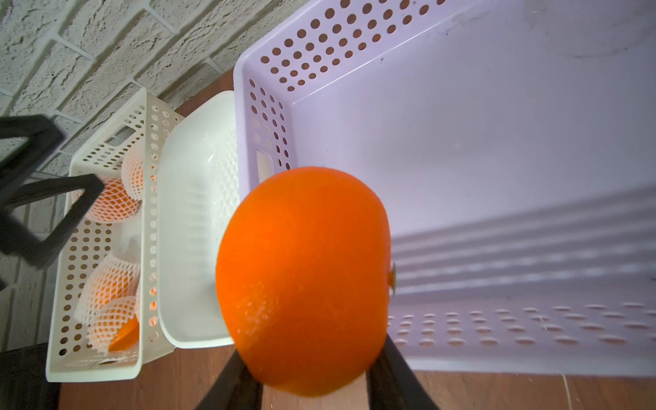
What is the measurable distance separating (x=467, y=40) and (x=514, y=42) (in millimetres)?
34

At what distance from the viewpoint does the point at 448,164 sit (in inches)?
7.73

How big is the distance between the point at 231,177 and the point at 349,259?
288 mm

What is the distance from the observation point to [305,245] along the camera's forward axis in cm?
6.4

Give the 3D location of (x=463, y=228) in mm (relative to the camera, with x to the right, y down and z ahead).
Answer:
(118, 20, 185)

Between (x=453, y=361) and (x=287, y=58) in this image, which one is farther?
(x=287, y=58)

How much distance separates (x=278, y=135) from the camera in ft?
0.82

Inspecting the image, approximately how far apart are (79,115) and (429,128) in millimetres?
610

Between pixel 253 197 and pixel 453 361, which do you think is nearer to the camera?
pixel 253 197

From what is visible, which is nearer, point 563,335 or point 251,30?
point 563,335

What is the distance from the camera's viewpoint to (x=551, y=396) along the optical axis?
0.487 ft

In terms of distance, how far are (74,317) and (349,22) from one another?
54.5cm

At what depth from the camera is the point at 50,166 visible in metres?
0.56

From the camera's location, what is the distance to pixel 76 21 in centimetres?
30.2

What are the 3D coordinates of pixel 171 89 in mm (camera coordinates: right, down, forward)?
(-263, -190, 418)

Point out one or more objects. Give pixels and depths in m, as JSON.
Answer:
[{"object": "lilac perforated plastic basket", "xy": [269, 71], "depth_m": 0.242}]

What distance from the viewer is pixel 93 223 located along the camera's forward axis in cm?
42.8

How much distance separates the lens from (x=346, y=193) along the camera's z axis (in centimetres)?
7.0
